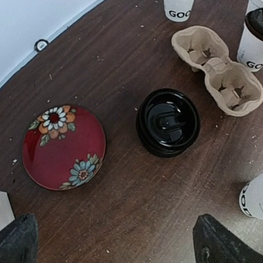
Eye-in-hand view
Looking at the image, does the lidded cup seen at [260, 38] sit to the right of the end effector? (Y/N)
Y
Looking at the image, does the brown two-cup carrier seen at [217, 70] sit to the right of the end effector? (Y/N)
Y
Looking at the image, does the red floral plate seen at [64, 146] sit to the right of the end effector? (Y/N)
N
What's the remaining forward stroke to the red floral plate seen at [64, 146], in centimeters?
26 cm
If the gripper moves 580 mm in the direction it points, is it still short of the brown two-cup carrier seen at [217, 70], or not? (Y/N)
N
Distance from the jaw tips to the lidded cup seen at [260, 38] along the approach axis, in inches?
11 in
